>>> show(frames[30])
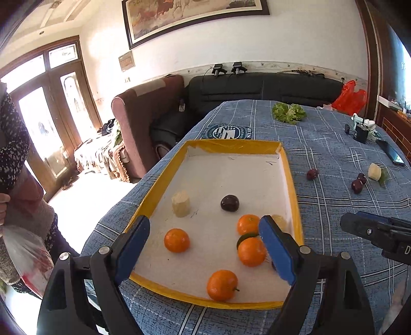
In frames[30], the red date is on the right.
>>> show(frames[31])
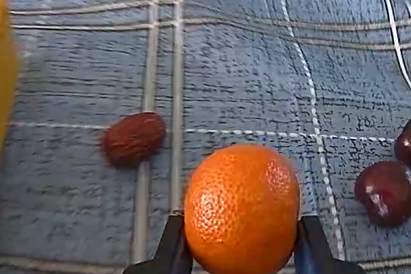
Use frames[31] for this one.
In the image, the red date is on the left.
